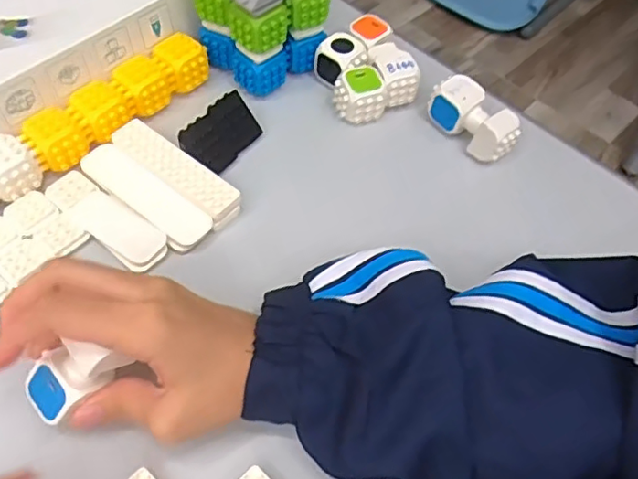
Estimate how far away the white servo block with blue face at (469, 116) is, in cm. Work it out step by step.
Edge pixels: (434, 86), (512, 149)
Physical size ≈ 7.3 cm
Size in the image = √((512 − 434)² + (149 − 86)²) = 100 px
Focal length ≈ 590 px
Distance from the camera = focal length × physical size / size in the image = 590 × 7.3 / 100 = 43.1 cm
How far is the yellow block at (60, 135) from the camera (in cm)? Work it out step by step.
Edge pixels: (35, 112), (77, 164)
Physical size ≈ 4.5 cm
Size in the image = √((77 − 35)² + (164 − 112)²) = 67 px
Distance from the camera = focal length × physical size / size in the image = 590 × 4.5 / 67 = 39.6 cm
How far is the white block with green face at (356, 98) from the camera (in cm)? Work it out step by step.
Edge pixels: (360, 65), (360, 124)
Physical size ≈ 4.4 cm
Size in the image = 124 − 65 = 59 px
Distance from the camera = focal length × physical size / size in the image = 590 × 4.4 / 59 = 44.0 cm
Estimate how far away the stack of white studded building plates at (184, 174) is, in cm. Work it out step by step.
Edge pixels: (125, 124), (234, 216)
Physical size ≈ 9.8 cm
Size in the image = √((234 − 125)² + (216 − 124)²) = 143 px
Distance from the camera = focal length × physical size / size in the image = 590 × 9.8 / 143 = 40.4 cm
